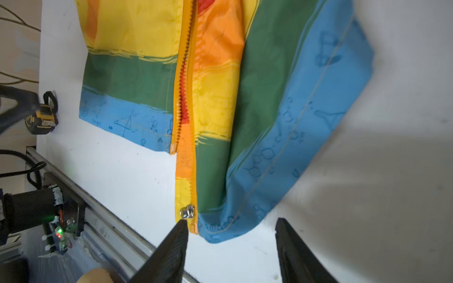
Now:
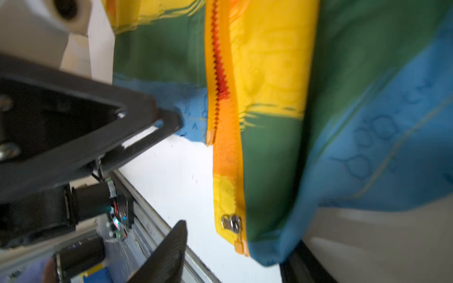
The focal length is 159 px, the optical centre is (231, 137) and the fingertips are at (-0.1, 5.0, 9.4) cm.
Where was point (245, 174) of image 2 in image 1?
[197, 175]
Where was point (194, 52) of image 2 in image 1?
[165, 89]
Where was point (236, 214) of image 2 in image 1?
[191, 204]
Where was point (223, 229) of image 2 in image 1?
[181, 218]
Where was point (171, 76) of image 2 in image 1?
[143, 100]
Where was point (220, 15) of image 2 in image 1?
[186, 74]
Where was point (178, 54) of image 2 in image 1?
[151, 86]
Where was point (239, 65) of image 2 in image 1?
[196, 105]
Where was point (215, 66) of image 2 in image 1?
[180, 102]
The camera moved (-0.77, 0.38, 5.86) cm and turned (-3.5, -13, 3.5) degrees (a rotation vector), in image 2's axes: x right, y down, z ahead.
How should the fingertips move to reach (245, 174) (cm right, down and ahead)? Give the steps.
Same point in image 1: (197, 175)
Lens distortion: small
Without the rotation = (197, 175) rotated by (3.5, 13, -3.5) degrees = (236, 165)
Parallax in x = 236 - 245 = -9 px, too small to triangulate
Estimated depth ~ 8.3 cm
Right of the camera = (x - centre x) * depth / focal length = (245 - 231) * 8.3 / 159 = 0.7 cm
Down from the camera = (y - centre y) * depth / focal length = (174 - 137) * 8.3 / 159 = 1.9 cm
Offset = (right, down, depth) - fingertips = (0.7, 1.9, 8.3) - (-0.1, 5.0, 9.4) = (0.8, -3.1, -1.1) cm
Between the fingers? no
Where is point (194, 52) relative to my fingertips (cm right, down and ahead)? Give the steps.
Same point in image 1: (165, 89)
Lens distortion: small
Without the rotation = (165, 89) rotated by (3.5, 13, -3.5) degrees = (201, 85)
Parallax in y = 85 - 52 = 33 px
Pixels from centre = 85 - 137 = -52 px
Depth = (focal length * move down - pixels from centre * move ahead) / parallax = (159 * 0.38 - (-52) * 5.86) / 33 = (60.42 - (-304.72)) / 33 = 365.14 / 33 = 11.1 cm
Right of the camera ~ -2.7 cm
Down from the camera ~ -5.6 cm
Offset = (right, down, depth) - fingertips = (-2.7, -5.6, 11.1) - (-0.1, 5.0, 9.4) = (-2.6, -10.6, 1.7) cm
Between the fingers? no
